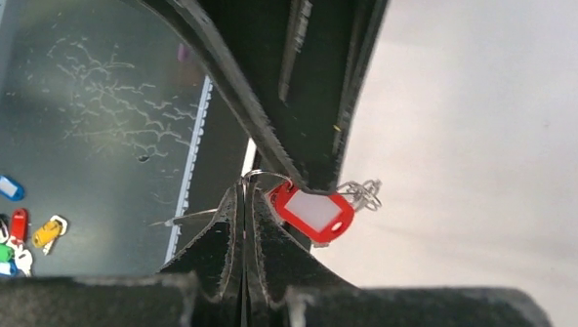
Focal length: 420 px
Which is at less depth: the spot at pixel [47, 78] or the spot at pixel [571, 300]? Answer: The spot at pixel [571, 300]
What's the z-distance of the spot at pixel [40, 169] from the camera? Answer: Approx. 53.2cm
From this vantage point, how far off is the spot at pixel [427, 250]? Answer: Approx. 45.2cm
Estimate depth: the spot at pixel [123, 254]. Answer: Approx. 50.3cm
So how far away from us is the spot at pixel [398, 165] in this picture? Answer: Approx. 46.2cm
